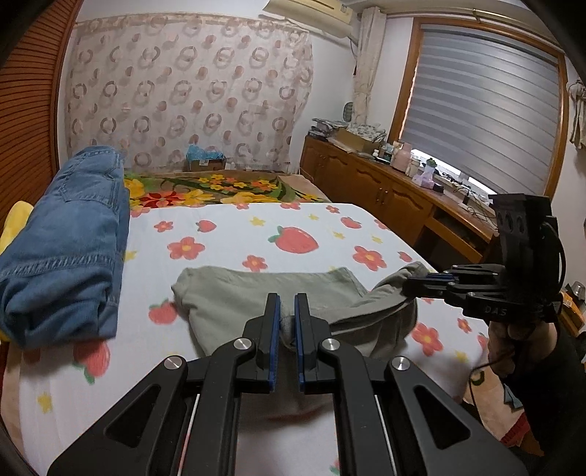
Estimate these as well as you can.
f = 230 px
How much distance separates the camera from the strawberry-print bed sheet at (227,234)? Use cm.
That's 34.0cm.
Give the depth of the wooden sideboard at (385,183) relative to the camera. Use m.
Approximately 1.430m.
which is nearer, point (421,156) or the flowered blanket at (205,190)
The flowered blanket at (205,190) is nearer the lens.
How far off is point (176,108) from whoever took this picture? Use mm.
I'd say 1422mm.
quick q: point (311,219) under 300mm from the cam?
No.
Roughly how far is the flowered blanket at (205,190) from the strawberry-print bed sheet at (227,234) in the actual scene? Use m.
Somewhere around 0.816m.
